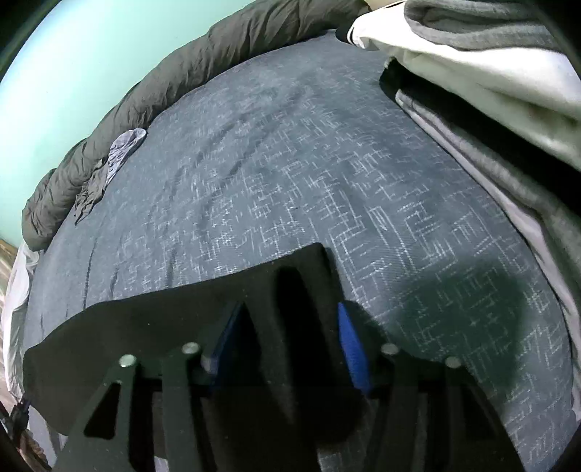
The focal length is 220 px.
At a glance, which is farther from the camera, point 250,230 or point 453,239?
point 250,230

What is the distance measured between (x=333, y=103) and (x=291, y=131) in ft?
0.212

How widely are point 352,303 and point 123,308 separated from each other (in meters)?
0.186

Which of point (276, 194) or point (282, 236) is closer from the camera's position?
point (282, 236)

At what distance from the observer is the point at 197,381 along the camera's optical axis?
6.2cm

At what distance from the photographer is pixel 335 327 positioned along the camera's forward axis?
0.106 m

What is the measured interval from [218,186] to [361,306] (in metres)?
0.168

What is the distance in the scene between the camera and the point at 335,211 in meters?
0.141

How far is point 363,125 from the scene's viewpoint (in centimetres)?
17.4

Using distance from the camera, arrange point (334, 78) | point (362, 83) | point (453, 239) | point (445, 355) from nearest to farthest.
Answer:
1. point (445, 355)
2. point (453, 239)
3. point (362, 83)
4. point (334, 78)

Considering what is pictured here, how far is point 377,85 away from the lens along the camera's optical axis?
0.203 meters

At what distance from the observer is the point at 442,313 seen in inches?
3.46

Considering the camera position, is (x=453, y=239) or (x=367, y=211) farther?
(x=367, y=211)

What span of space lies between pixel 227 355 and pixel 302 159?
0.157 meters

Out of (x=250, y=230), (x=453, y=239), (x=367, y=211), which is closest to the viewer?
(x=453, y=239)

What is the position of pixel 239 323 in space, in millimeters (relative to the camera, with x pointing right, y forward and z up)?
(-25, 104, -37)

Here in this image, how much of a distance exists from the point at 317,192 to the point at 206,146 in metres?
0.200

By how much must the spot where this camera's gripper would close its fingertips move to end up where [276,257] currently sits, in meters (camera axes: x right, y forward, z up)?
(-0.009, 0.013, 0.031)

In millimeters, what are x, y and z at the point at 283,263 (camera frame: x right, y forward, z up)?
(-3, 128, -8)

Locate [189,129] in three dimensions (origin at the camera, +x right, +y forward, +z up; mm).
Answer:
(-188, 344, 225)

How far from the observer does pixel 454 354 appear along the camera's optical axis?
0.076m

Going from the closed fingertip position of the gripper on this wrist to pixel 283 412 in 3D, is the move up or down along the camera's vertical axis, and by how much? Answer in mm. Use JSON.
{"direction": "down", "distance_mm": 44}

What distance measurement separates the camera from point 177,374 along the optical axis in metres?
0.060

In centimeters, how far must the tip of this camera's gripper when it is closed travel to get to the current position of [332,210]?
6.9

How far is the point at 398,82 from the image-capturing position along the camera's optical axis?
0.135 metres

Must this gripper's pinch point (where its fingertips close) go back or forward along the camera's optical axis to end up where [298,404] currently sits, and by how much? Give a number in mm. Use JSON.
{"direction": "back", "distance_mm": 39}

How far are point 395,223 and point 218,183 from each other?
0.166 metres
